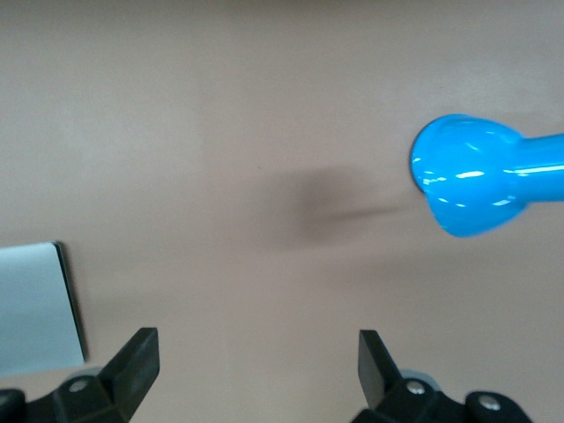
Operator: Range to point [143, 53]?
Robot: roughly 507 millimetres
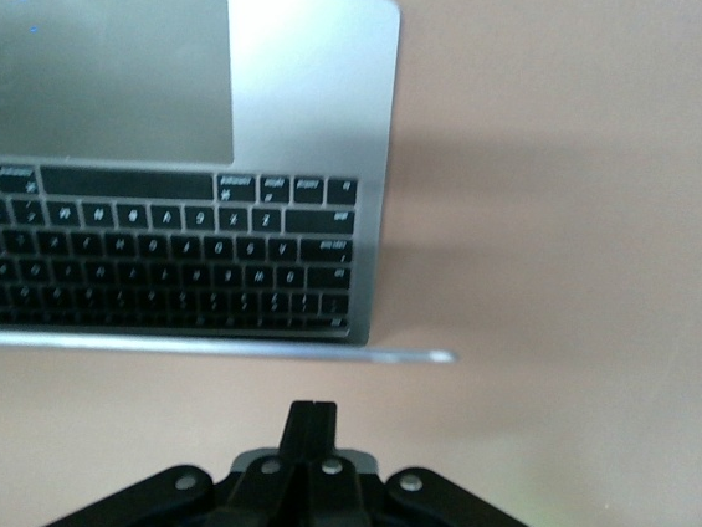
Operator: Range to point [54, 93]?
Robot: roughly 242 millimetres
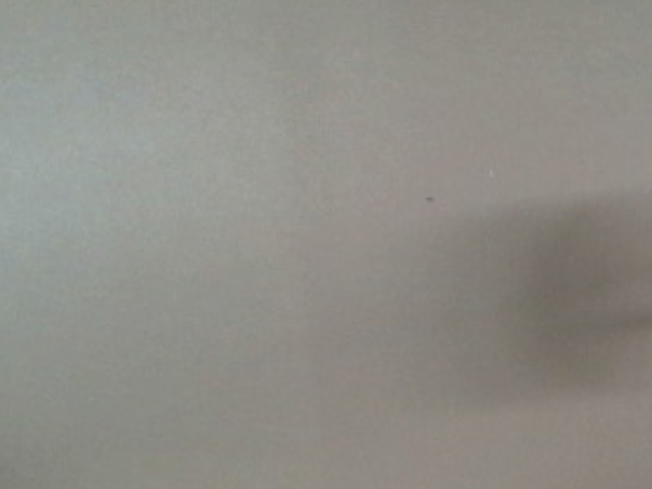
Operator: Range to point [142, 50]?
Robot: roughly 609 millimetres
